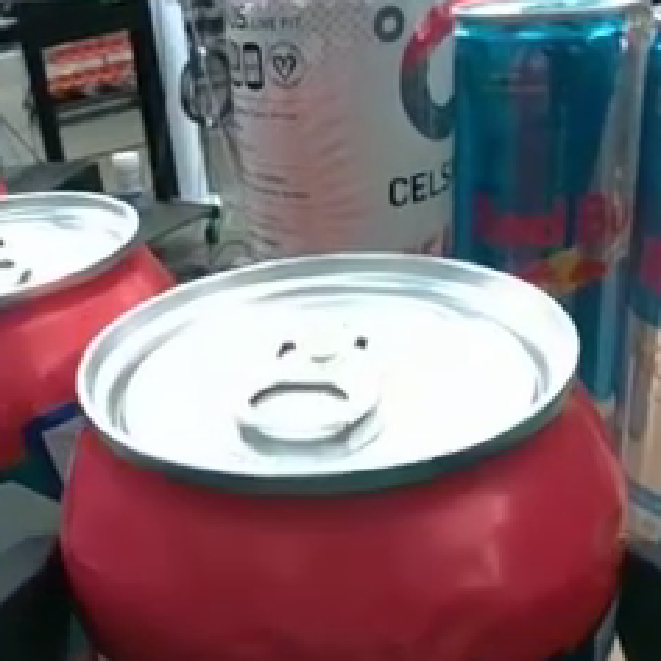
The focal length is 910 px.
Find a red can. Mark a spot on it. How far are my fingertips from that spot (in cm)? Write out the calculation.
Where the fingertips would meet: pixel (345, 576), depth ≈ 11.0 cm
Red can: pixel (336, 606), depth ≈ 7.8 cm
Ahead = object depth - fingertip depth = 7.8 - 11.0 = -3.2 cm
Right of the fingertips ≈ -0.4 cm
Down from the fingertips ≈ -0.3 cm
Straight-line distance = sqrt(ahead^2 + right^2 + down^2) = sqrt((-3.2)^2 + (-0.4)^2 + (-0.3)^2) = 3.2 cm
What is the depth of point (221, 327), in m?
0.105
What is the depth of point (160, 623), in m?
0.084
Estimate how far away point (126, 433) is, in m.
0.089
